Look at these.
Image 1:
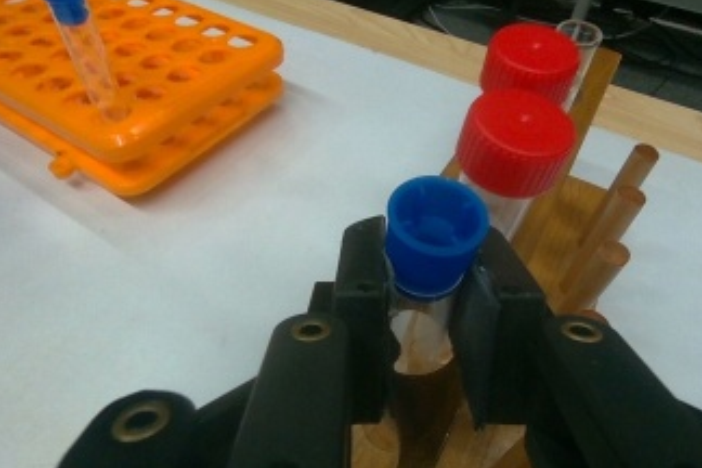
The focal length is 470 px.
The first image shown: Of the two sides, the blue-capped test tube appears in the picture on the left.
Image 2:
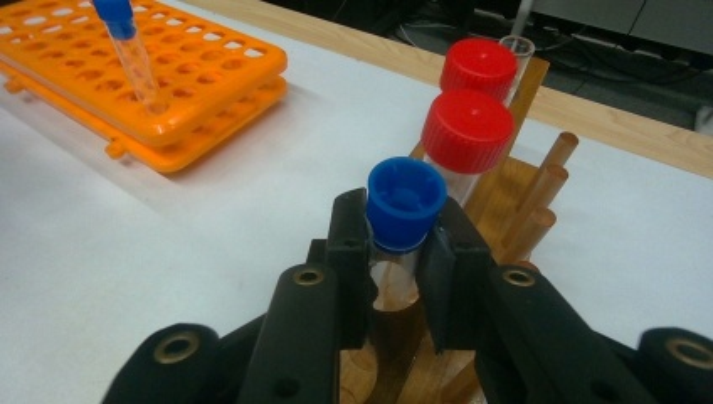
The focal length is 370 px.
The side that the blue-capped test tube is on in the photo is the left.
